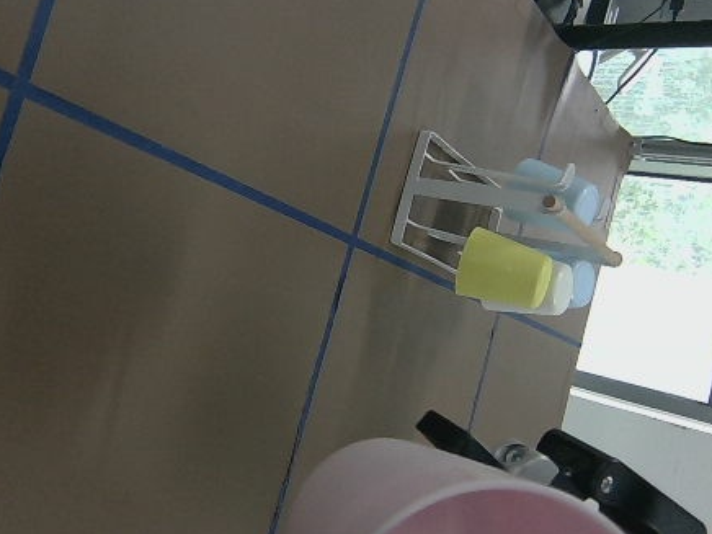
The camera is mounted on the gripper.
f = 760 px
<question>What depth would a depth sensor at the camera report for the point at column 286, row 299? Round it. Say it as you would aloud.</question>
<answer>Seventy-one centimetres</answer>
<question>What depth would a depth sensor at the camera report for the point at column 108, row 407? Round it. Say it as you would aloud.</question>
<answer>Fifty-six centimetres</answer>
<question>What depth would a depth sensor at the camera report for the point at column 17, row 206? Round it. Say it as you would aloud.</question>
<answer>Forty-seven centimetres</answer>
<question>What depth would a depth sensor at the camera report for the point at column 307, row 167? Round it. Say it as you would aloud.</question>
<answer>Seventy centimetres</answer>
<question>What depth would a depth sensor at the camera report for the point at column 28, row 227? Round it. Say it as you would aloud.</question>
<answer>Forty-eight centimetres</answer>
